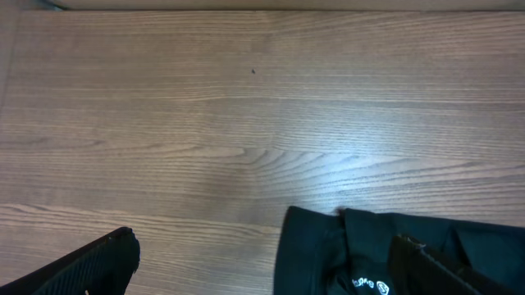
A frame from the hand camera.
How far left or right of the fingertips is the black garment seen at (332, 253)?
Right 0.105 metres.
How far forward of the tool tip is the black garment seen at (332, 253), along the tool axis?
0.220 metres.
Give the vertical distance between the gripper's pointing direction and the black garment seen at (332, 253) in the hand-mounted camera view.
Down 0.247 metres.
